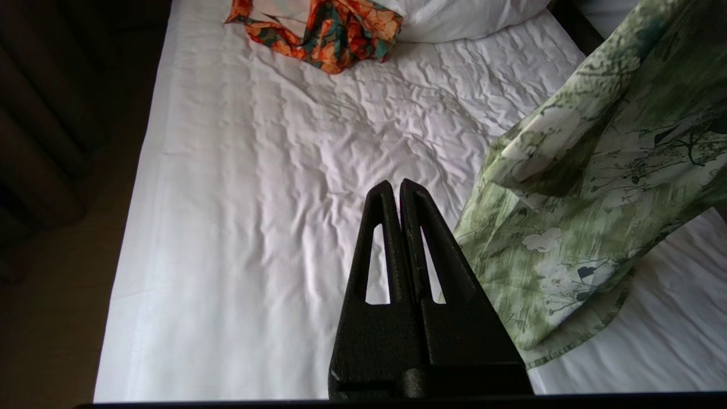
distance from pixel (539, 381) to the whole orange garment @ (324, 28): 85 centimeters
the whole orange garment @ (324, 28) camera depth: 87 centimeters
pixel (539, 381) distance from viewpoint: 55 centimeters
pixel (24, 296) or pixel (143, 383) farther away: Pixel (24, 296)
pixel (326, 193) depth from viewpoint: 70 centimeters
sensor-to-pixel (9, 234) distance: 113 centimeters
